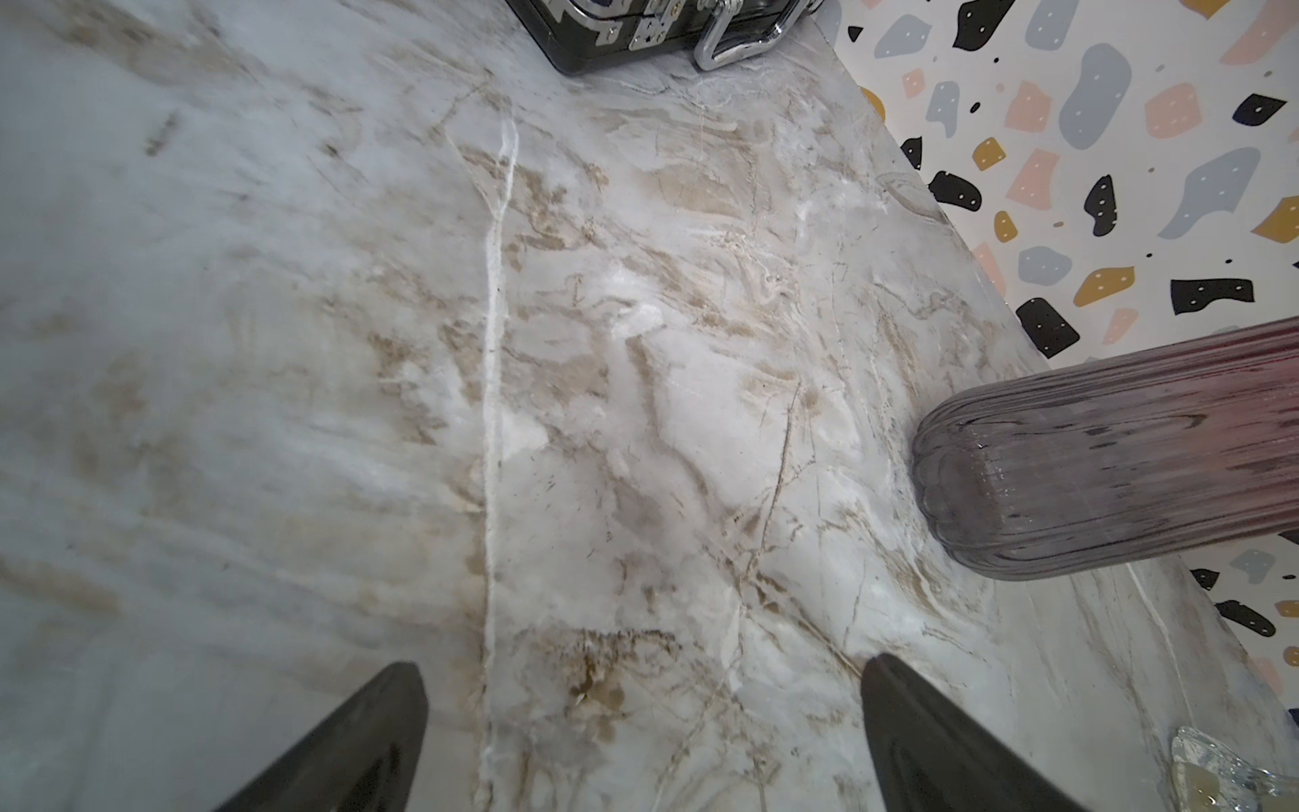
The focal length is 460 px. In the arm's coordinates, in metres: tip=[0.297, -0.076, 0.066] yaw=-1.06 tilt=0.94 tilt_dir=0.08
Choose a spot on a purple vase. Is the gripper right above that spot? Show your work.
Purple vase: pixel (1125, 450)
Spot straight below the gripper: (549, 655)
Error right in the picture ≈ 0.223 m
Error up in the picture ≈ 0.070 m
Picture right, in the arm's axes = (cos(yaw), sin(yaw)) = (cos(-1.06), sin(-1.06)) = (0.489, -0.872)
Picture up, in the arm's axes = (-sin(yaw), cos(yaw)) = (0.872, 0.489)
Move = error right * picture right + error up * picture up = 0.223 * (0.489, -0.872) + 0.070 * (0.872, 0.489) = (0.170, -0.160) m
Target = tip + move = (0.297, -0.076) + (0.170, -0.160) = (0.467, -0.236) m
Length of the move = sqrt(0.170^2 + (-0.160)^2) = 0.233 m
Lined up (within 0.02 m)? 0.233 >= 0.02, so no
